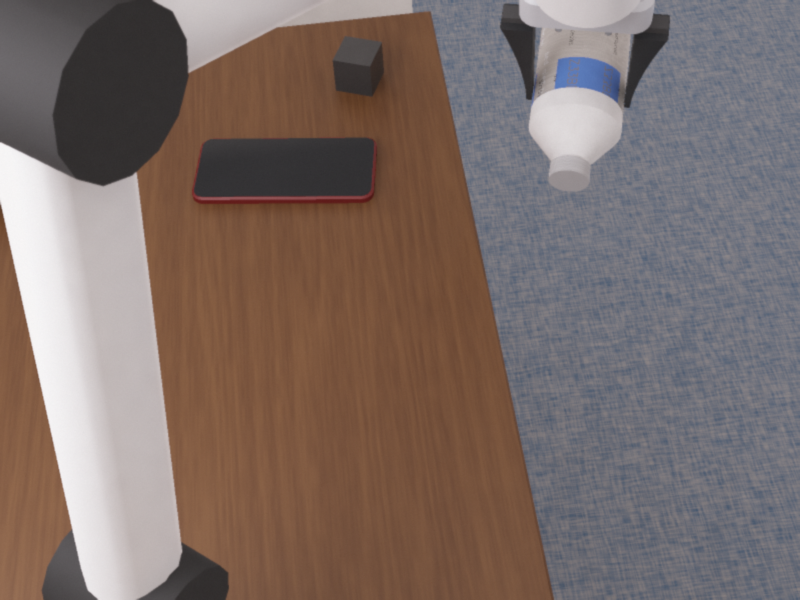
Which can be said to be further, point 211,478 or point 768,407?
point 768,407

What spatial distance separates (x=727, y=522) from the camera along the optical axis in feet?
5.279

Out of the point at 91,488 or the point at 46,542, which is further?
the point at 46,542

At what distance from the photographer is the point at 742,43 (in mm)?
2245

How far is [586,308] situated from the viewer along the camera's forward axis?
1.855m

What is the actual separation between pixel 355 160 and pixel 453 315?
0.183m

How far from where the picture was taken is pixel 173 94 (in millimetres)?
407

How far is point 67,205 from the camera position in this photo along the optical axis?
409mm

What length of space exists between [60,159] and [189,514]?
47.5cm

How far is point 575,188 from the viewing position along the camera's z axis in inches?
34.66

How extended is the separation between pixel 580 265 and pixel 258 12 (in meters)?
1.512

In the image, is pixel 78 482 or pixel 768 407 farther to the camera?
pixel 768 407

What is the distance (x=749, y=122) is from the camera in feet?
6.910

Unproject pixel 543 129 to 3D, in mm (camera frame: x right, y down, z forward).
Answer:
(107, -127, 877)

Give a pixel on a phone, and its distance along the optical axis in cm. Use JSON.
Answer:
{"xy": [285, 171], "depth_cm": 100.0}

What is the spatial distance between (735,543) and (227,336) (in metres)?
0.951

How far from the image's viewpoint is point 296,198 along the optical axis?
981 mm

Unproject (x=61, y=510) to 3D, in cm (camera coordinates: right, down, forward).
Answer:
(-23.3, 14.5, 81.1)
